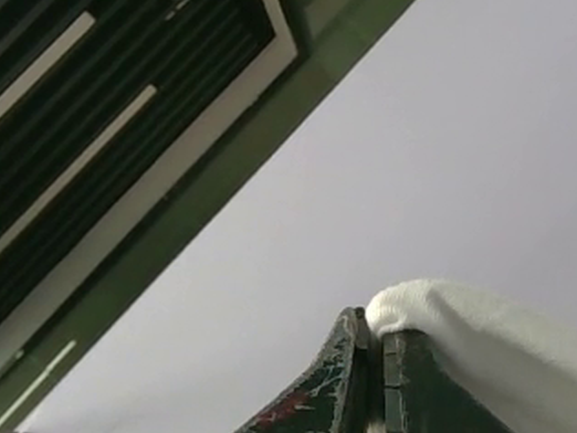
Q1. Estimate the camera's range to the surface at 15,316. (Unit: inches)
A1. 146.2

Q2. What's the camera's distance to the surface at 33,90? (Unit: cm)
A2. 245.7

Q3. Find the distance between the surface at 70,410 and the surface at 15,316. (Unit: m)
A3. 2.930

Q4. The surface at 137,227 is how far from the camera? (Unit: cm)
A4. 363.0

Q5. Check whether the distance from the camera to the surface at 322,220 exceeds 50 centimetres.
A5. Yep

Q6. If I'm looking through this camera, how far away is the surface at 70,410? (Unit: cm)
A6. 98.0

